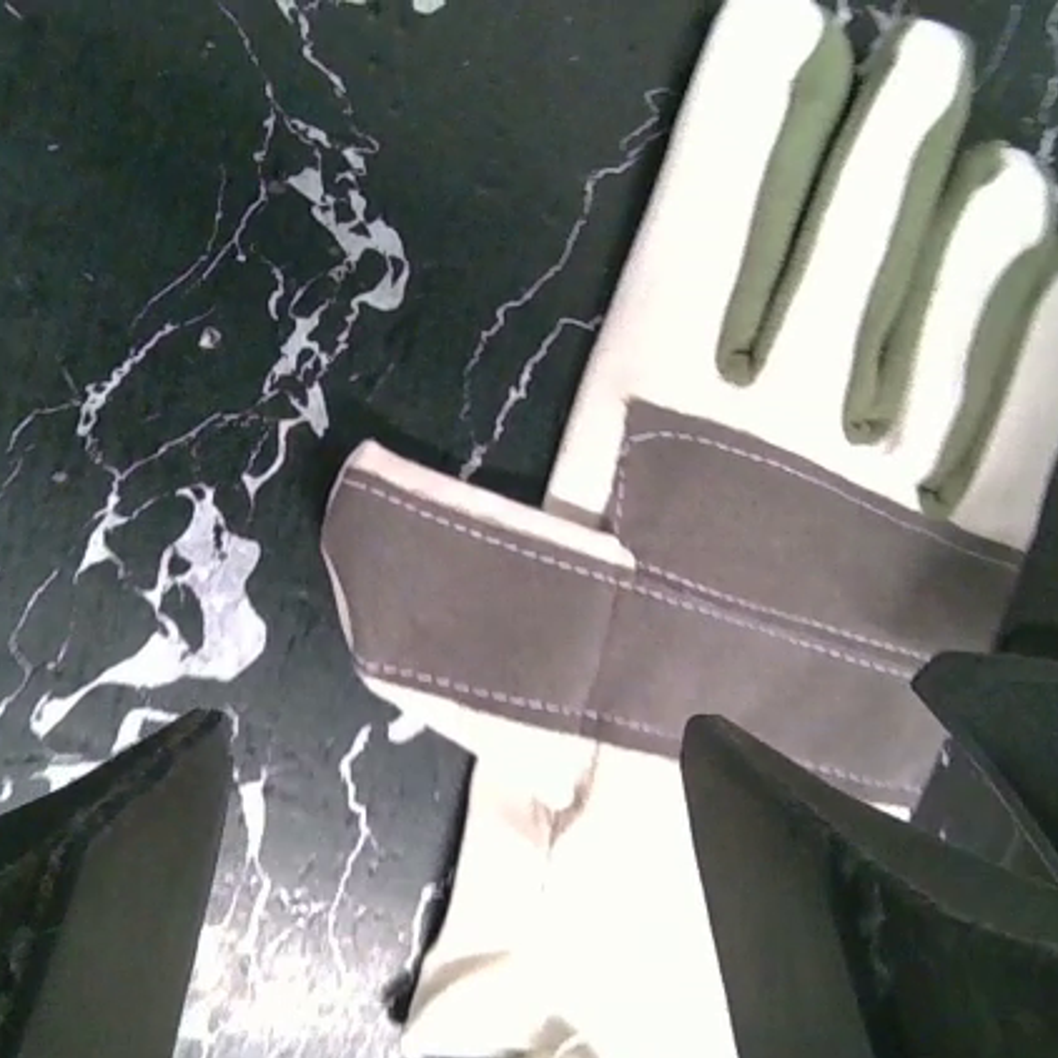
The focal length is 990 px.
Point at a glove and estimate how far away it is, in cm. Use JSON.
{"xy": [856, 339], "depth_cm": 22.1}
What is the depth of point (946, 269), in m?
0.227
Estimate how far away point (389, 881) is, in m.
0.228
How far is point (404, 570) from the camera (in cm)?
20.0
